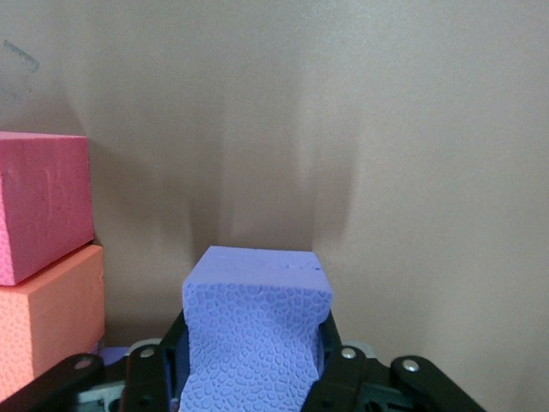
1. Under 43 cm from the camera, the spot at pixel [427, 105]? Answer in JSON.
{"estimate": true}
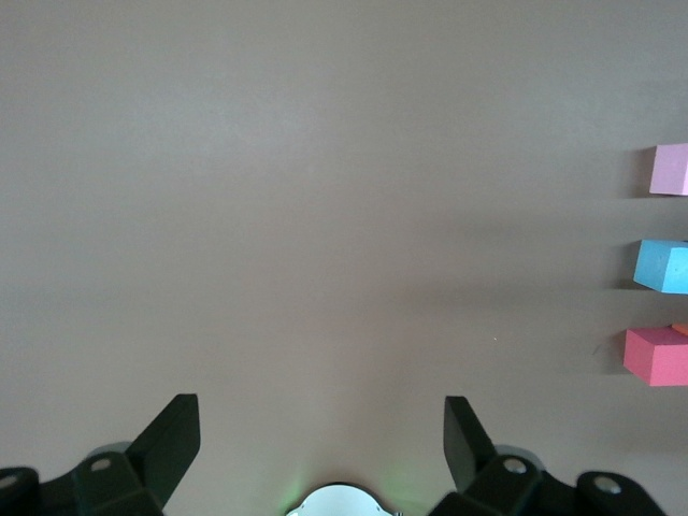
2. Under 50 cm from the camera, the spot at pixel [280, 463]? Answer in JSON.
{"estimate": false}
